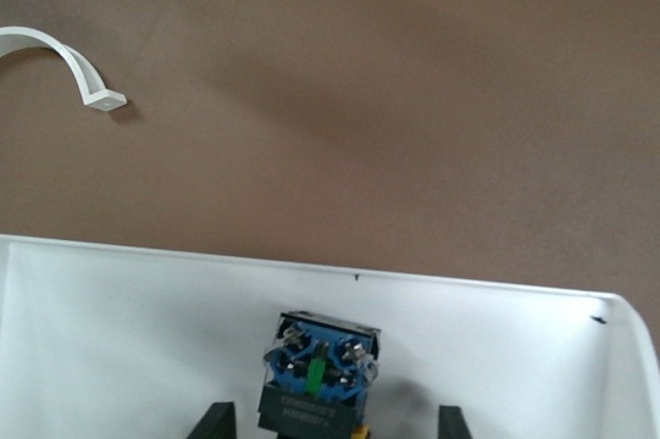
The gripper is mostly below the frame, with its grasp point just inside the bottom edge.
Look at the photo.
[request] What is the current distance between the fingertips and the yellow button seen at <312, 416>? [cm]
[reply] 1.3 cm
